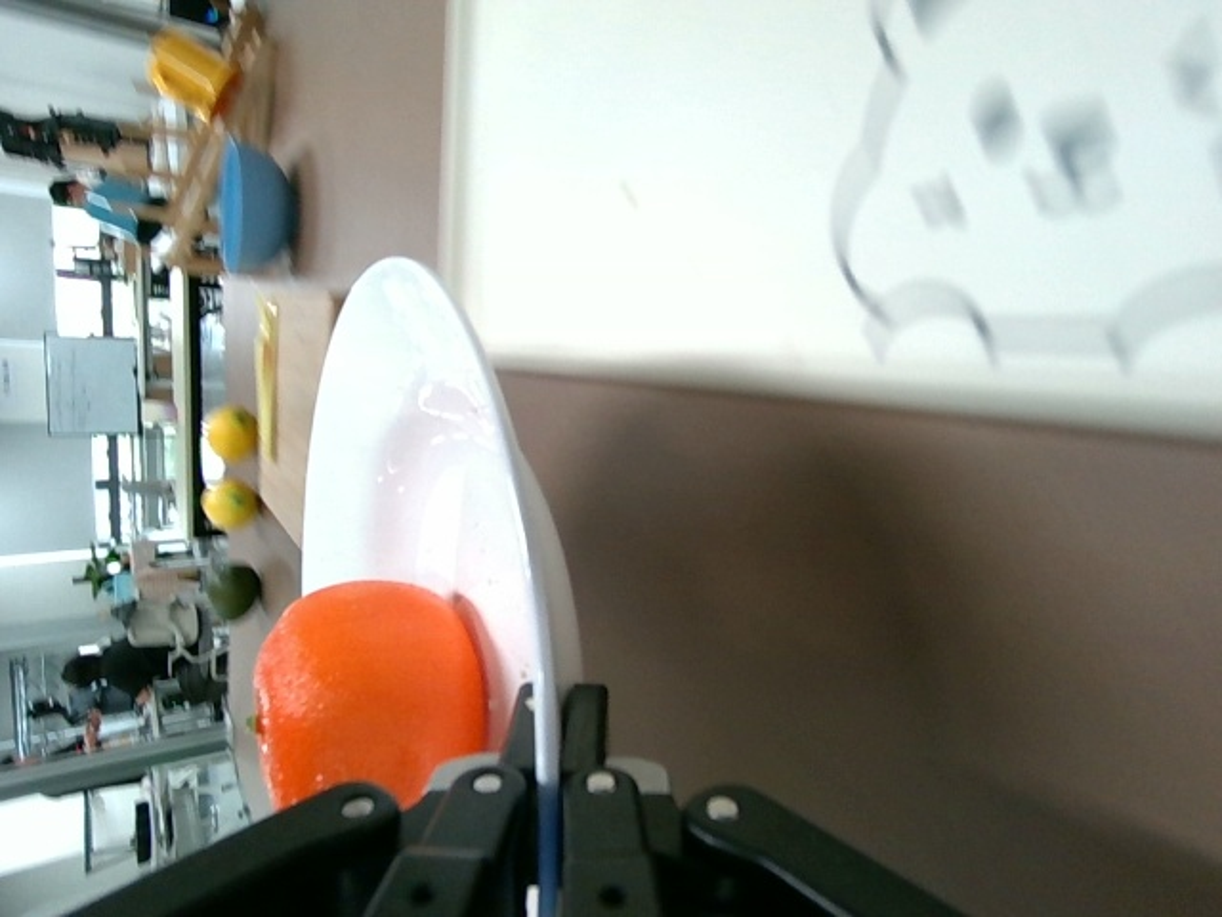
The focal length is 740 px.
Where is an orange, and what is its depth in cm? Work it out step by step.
Position in the image: (369, 688)
Endpoints: (254, 696), (485, 692)
Size in pixels = √((485 - 254)² + (696 - 692)²) = 231 px
Physical size ≈ 6.5 cm
Depth = focal length × physical size / size in pixels = 740 × 6.5 / 231 = 20.8 cm
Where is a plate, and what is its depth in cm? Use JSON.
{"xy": [411, 438], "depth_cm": 25.8}
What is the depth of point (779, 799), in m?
0.22
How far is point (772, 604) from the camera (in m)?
0.22
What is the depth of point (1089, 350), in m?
0.14
